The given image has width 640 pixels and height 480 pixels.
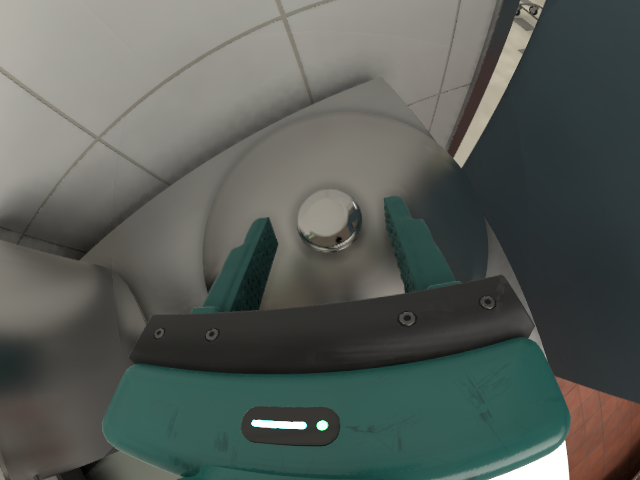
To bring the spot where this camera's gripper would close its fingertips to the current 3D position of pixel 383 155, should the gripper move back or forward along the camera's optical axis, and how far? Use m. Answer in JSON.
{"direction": "forward", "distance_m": 0.043}

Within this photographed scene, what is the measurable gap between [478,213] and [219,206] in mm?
220

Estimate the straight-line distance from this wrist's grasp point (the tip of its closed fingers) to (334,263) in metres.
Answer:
0.037

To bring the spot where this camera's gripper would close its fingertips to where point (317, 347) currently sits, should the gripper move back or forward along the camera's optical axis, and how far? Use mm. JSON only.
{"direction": "back", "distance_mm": 96}

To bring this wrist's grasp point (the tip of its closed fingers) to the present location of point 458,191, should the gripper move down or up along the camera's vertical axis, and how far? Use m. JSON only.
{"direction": "up", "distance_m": 0.028}

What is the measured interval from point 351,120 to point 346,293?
0.489 feet

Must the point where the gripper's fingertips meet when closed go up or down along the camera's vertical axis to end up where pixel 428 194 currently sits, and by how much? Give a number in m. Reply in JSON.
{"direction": "up", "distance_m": 0.023}

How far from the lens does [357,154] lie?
198 mm

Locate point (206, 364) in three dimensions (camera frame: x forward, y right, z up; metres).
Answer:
(0.056, -0.028, -0.031)

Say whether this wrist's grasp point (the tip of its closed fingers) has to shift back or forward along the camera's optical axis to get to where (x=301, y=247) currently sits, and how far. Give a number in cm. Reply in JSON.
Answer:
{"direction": "forward", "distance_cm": 3.2}

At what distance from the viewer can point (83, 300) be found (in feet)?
0.532

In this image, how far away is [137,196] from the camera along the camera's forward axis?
0.275m

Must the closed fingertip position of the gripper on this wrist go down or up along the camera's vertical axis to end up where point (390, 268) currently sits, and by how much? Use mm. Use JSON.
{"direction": "down", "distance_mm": 29}

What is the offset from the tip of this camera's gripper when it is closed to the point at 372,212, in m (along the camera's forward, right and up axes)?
(0.028, 0.032, 0.008)

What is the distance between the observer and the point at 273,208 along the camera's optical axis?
0.198m

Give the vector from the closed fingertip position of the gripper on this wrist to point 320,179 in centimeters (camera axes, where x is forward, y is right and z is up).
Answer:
(4.2, -0.4, 3.5)

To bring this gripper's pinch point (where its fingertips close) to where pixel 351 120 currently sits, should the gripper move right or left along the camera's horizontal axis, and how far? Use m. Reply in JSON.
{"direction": "right", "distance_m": 0.023}

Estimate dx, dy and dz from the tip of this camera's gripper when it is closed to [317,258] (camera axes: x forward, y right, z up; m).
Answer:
(0.028, -0.006, -0.023)

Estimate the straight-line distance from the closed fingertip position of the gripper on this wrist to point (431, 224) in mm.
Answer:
78

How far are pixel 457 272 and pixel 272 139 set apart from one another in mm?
193
